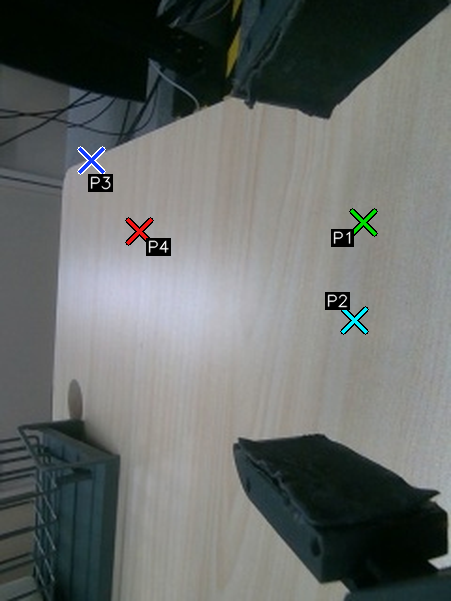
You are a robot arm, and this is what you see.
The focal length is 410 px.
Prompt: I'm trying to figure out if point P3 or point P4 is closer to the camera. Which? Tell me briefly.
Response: It looks like point P4 is nearer.

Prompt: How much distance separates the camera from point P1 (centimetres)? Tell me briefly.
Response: The camera is 16.1 cm from point P1.

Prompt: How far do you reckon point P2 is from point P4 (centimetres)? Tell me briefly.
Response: Approximately 20.3 cm.

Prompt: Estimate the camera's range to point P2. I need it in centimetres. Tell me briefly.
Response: Around 16.2 cm.

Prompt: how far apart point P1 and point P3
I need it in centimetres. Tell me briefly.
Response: About 32.9 cm.

